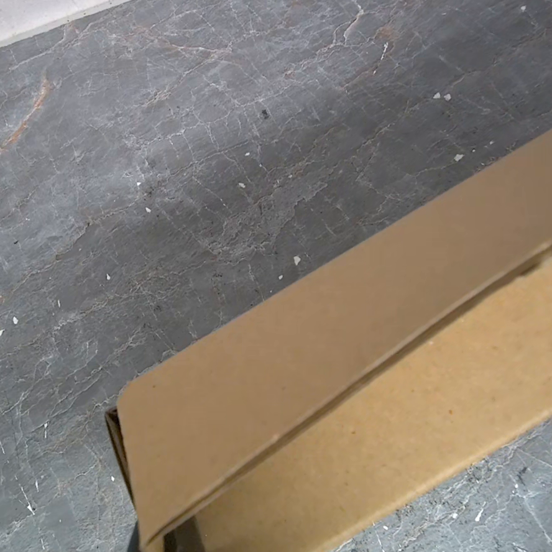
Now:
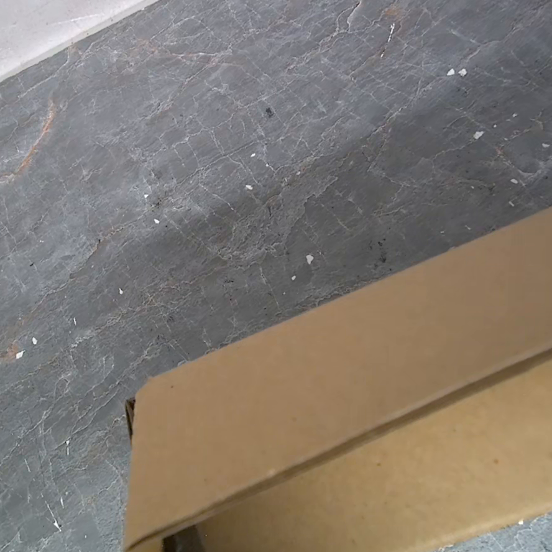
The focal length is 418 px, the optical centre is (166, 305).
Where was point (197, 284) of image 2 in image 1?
[186, 275]
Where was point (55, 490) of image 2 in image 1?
[30, 472]
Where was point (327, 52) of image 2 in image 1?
[324, 62]
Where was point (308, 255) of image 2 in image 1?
[295, 256]
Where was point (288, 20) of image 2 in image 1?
[288, 26]
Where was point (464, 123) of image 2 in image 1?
[446, 145]
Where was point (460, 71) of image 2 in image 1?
[445, 96]
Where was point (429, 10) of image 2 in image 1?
[421, 34]
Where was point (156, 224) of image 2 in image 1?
[148, 213]
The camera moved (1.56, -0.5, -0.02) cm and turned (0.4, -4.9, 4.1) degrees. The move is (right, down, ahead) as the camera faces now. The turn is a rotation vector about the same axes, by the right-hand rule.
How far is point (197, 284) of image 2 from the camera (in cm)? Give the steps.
In image 1: (186, 275)
Lens distortion: small
With the camera's turn undone = (186, 275) rotated by (-0.4, 4.9, -4.1) degrees = (220, 275)
Parallax in x = 220 − 197 = 23 px
Pixels from centre = 220 − 166 = 54 px
Depth = (focal length × move right − pixels from centre × move ahead) ÷ parallax = (418 × 1.56 − 54 × (-0.02)) ÷ 23 = (652.08 − (-1.08)) ÷ 23 = 653.16 ÷ 23 = 28.4 cm
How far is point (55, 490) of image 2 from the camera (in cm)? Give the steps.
In image 1: (30, 472)
Lens distortion: small, but non-square pixels can throw off triangulation
Depth ≈ 26.1 cm
